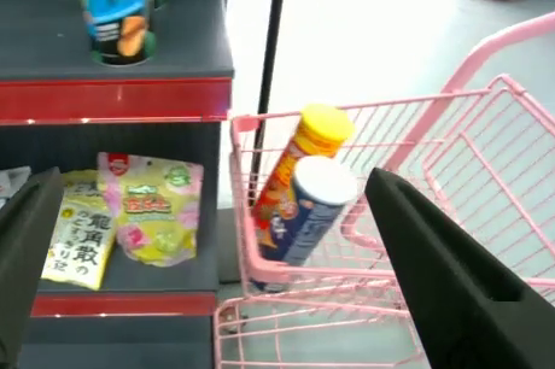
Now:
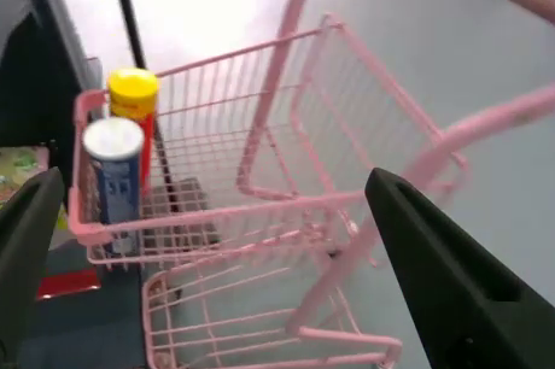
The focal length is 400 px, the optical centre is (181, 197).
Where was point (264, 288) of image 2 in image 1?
[336, 335]
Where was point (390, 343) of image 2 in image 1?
out of view
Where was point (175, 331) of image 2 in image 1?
[247, 364]
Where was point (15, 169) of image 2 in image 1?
[163, 182]
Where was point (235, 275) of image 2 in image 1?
[306, 315]
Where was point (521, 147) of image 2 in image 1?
out of view
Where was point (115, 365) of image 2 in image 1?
out of view
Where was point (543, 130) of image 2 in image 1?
out of view
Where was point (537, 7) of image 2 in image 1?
out of view
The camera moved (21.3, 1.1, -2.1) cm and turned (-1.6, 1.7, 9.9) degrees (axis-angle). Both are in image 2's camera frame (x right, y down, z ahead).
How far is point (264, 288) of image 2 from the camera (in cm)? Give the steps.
Same point in image 1: (336, 335)
Lens distortion: small
With the camera's turn undone = (336, 335) rotated by (1.6, -1.7, -9.9) degrees = (341, 294)
Disparity in x = 341 - 264 = 77 px
Pixels from centre = 341 - 181 = 160 px
Depth = (focal length * move right - pixels from centre * move ahead) / disparity = (400 * 21.3 - 160 * (-2.1)) / 77 = (8520 - (-336)) / 77 = 8856 / 77 = 115.0 cm
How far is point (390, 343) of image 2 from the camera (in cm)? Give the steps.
Same point in image 1: out of view, so can't triangulate
Estimated depth ≈ 81.8 cm
